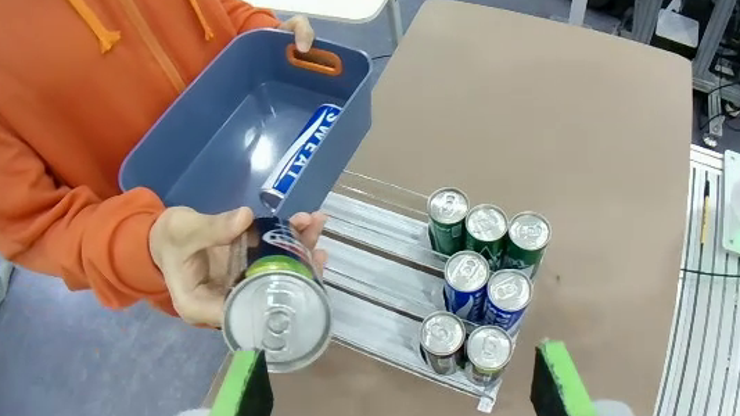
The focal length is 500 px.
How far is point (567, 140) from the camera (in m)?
0.823
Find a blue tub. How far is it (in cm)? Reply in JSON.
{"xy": [208, 157], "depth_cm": 58.6}
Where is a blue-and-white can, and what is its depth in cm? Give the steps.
Position in the image: (509, 289)
Endpoints: (486, 292), (527, 305)
Span in pixels = √((527 − 486)² + (305 − 292)²) = 43 px
Physical span ≈ 4.9 cm
Depth = focal length × physical span / span in pixels = 500 × 4.9 / 43 = 57.0 cm
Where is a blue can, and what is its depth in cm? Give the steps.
Position in the image: (466, 272)
Endpoints: (445, 285), (485, 287)
Span in pixels = √((485 − 445)² + (287 − 285)²) = 40 px
Physical span ≈ 4.6 cm
Depth = focal length × physical span / span in pixels = 500 × 4.6 / 40 = 57.5 cm
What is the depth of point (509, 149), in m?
0.822
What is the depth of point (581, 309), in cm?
66.9
